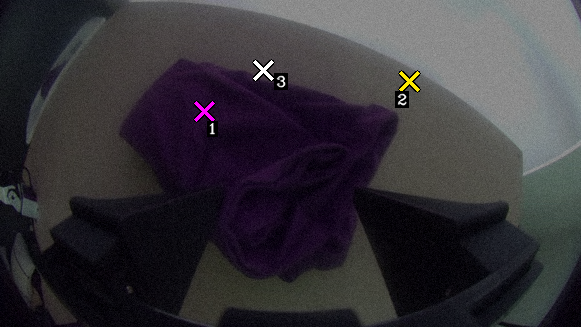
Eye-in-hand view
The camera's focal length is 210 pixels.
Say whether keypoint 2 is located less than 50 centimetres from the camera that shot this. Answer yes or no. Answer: Yes.
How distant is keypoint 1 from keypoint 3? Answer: 13.1 centimetres.
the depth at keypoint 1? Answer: 16.6 centimetres.
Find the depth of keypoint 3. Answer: 27.1 centimetres.
